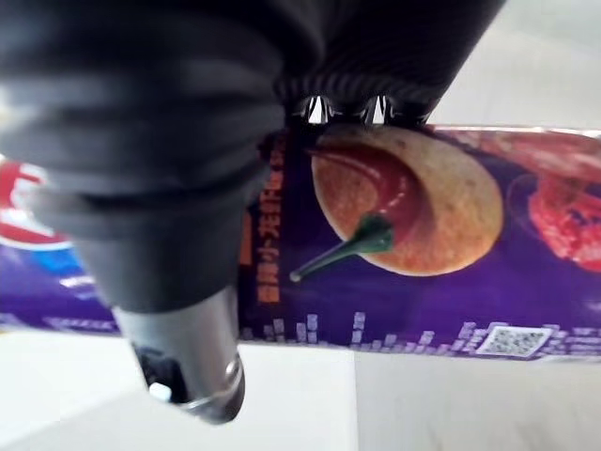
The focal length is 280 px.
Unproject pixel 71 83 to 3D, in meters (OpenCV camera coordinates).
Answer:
(-0.030, -0.021, 0.038)

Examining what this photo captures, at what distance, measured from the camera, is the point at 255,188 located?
60 millimetres

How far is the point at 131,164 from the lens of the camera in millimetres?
45

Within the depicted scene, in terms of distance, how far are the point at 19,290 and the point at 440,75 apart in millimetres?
129

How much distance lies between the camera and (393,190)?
0.258 feet

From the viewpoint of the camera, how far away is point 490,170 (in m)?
0.080

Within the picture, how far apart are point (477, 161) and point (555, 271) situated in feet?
0.116

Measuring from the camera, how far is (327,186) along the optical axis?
0.261ft

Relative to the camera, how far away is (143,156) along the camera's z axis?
4.4 centimetres

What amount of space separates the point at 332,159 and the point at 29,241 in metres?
0.087

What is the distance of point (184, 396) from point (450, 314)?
74 millimetres

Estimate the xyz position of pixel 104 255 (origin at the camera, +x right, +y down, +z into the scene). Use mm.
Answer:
(-35, 3, 53)

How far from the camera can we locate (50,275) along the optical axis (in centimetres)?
8.0

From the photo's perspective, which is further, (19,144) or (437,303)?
(437,303)

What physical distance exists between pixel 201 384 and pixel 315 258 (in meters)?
0.043

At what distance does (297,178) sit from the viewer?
3.17 inches

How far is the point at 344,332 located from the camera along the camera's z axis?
85mm

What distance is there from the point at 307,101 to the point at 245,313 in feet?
0.226

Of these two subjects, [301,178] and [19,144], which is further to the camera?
[301,178]

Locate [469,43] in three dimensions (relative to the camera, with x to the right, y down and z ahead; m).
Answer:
(0.038, -0.042, 0.062)
